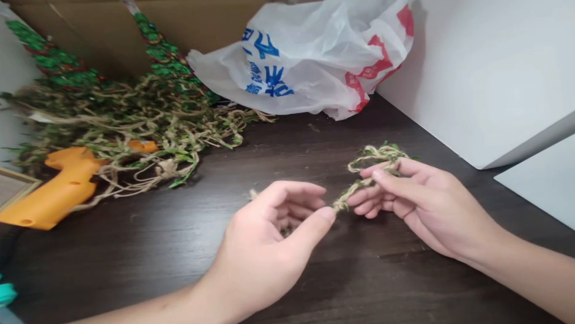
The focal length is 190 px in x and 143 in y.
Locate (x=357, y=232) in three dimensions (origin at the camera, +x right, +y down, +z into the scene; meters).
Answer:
(0.077, 0.102, 0.198)

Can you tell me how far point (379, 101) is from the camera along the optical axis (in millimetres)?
410

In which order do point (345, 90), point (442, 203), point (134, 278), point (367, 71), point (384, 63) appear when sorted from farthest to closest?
1. point (345, 90)
2. point (367, 71)
3. point (384, 63)
4. point (134, 278)
5. point (442, 203)

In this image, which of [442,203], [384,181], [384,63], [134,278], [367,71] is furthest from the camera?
[367,71]

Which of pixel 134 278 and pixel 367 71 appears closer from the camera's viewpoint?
pixel 134 278

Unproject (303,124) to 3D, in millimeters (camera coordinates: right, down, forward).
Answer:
(31, -91, 365)

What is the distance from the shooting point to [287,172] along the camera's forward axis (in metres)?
0.278

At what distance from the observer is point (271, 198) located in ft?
0.520

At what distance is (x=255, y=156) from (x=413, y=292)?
28.0cm

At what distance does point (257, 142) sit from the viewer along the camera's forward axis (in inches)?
13.32

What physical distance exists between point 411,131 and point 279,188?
0.294 metres

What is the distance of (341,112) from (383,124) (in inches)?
3.29

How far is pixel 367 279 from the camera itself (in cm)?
16.2

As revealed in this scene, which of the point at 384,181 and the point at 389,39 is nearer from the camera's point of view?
the point at 384,181

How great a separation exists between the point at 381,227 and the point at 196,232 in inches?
8.23

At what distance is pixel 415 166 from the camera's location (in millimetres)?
180

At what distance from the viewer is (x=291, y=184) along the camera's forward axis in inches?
6.84

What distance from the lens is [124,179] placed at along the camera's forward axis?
11.96 inches

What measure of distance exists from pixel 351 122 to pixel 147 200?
0.354 meters

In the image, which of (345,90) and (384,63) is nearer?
(384,63)

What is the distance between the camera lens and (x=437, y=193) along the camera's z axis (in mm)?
137

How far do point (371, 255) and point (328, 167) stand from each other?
153mm

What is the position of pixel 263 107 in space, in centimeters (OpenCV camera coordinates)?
(-4.0, -12.4, 35.9)
